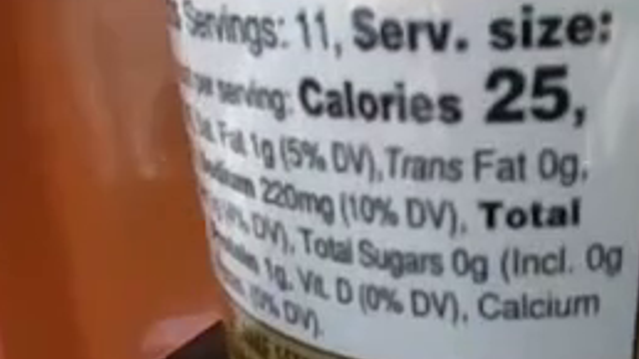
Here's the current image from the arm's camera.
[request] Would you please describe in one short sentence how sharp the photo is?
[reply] The photo is rather soft and blurry, especially towards the left edge of the text.
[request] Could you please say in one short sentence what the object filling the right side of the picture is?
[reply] It is a curved container with nutrition information printed on a white label.
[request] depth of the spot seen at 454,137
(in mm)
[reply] Approx. 60 mm
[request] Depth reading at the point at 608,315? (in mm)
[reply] Approx. 62 mm
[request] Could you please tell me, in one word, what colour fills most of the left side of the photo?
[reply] Orange
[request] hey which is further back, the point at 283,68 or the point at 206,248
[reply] The point at 206,248
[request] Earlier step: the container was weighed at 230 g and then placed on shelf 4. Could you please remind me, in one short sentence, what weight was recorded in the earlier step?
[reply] The recorded weight was 230 g.
